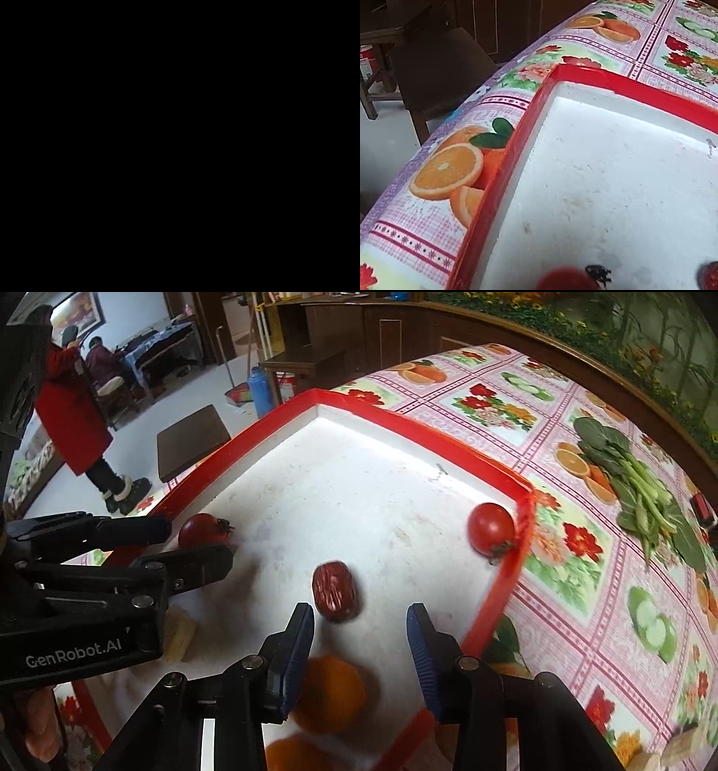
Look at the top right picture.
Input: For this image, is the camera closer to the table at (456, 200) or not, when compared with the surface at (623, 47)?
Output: yep
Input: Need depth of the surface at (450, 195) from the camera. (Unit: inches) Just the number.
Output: 6.6
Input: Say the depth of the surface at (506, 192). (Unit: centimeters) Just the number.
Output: 16.0
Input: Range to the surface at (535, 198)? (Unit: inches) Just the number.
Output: 6.7
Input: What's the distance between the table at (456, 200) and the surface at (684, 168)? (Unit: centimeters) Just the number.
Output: 14.8
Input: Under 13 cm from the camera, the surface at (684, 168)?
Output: nope
